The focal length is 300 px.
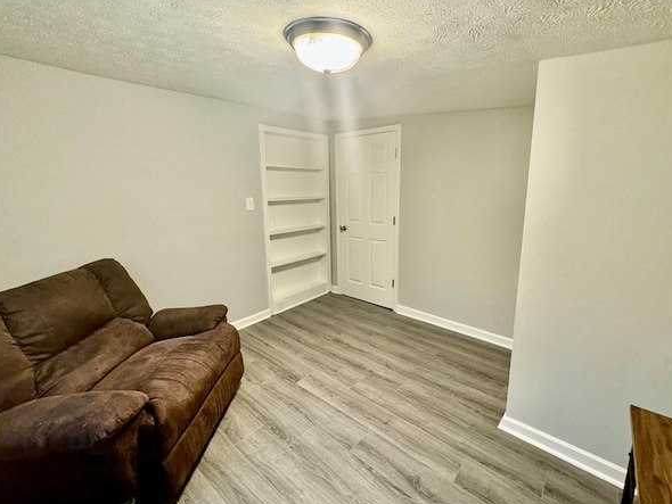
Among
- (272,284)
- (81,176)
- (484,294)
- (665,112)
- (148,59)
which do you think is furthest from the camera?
(272,284)

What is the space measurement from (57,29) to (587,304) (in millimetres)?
2883

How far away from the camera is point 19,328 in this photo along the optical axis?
1525 millimetres

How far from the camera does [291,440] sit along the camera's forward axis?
183cm

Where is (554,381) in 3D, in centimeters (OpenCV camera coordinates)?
(125, 74, 173)

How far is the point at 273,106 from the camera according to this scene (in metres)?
2.88

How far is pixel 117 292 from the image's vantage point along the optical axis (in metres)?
2.05

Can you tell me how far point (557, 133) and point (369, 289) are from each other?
2605mm

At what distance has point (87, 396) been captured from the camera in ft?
4.38

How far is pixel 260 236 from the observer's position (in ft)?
10.6

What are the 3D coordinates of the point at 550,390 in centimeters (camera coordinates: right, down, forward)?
(125, 80, 176)

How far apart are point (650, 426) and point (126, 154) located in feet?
10.1

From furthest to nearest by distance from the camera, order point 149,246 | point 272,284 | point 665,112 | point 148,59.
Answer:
point 272,284, point 149,246, point 148,59, point 665,112

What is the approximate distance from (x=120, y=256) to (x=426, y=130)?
2894 millimetres

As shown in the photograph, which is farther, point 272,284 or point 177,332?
point 272,284

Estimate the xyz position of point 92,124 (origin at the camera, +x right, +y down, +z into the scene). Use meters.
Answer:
(-1.63, -0.86, 2.03)

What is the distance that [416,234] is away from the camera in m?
3.26

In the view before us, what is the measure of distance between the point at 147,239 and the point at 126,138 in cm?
76

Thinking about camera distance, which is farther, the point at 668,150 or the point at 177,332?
the point at 177,332

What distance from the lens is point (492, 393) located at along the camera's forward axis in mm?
2210

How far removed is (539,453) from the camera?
1749 millimetres

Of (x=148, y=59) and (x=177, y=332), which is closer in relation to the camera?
(x=148, y=59)

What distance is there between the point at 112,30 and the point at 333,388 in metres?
2.43
